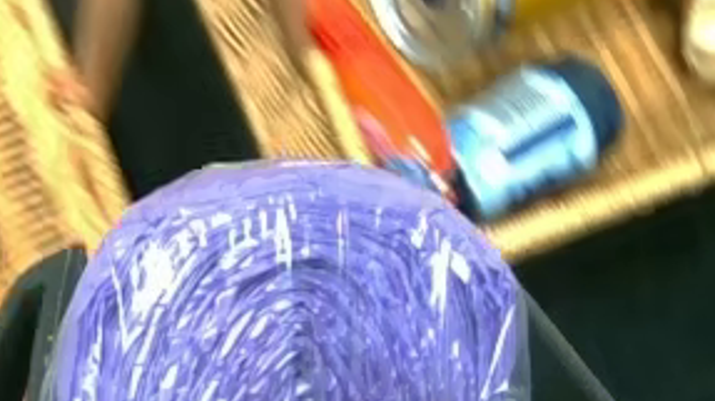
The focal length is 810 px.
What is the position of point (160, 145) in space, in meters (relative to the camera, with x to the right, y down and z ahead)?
(-0.081, -0.023, 0.326)

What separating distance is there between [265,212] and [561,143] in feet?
0.889

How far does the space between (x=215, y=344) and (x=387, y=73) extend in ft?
0.781

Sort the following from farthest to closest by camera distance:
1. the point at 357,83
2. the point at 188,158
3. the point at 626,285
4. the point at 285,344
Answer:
the point at 626,285
the point at 188,158
the point at 357,83
the point at 285,344

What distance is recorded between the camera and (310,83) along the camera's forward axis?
0.954 ft

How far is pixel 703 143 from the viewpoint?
0.440m

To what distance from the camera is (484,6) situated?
13.12 inches

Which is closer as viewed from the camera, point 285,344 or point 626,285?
point 285,344

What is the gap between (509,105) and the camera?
0.340m

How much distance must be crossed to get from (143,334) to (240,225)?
15 millimetres

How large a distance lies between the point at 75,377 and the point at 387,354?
0.031 m

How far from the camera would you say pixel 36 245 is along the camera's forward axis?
0.935 feet

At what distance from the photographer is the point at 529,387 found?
8.9 cm

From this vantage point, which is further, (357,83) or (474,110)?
(474,110)

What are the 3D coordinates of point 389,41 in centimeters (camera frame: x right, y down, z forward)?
(1.2, -7.0, 37.8)

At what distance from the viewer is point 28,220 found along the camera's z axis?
0.941 feet

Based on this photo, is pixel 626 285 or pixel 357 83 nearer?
pixel 357 83

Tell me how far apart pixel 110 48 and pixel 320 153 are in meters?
0.095

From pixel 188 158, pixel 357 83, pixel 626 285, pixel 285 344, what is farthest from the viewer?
pixel 626 285

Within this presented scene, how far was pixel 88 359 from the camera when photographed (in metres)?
0.076

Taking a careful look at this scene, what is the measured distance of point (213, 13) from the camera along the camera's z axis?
34.5 cm

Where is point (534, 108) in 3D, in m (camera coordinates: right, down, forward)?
(0.066, -0.034, 0.340)

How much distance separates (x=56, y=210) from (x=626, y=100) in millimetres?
282
